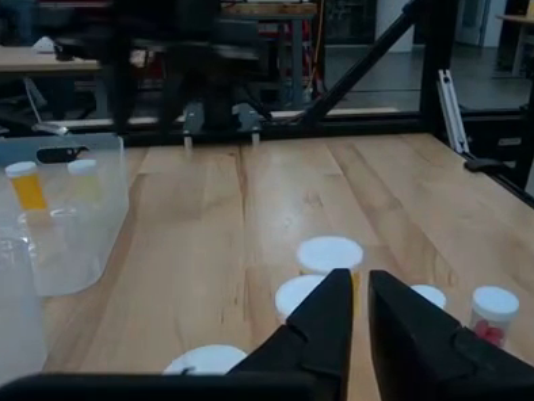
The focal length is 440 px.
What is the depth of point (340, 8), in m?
4.695
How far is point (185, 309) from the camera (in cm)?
34.2
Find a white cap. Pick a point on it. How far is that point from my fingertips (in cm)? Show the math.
Where the fingertips would meet: pixel (368, 295), depth ≈ 11.0 cm
White cap: pixel (496, 302), depth ≈ 26.4 cm
Ahead = object depth - fingertip depth = 26.4 - 11.0 = 15.4 cm
Right of the fingertips ≈ 9.2 cm
Down from the fingertips ≈ 3.2 cm
Straight-line distance = sqrt(ahead^2 + right^2 + down^2) = sqrt(15.4^2 + 9.2^2 + 3.2^2) = 18.2 cm
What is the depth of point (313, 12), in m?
2.066
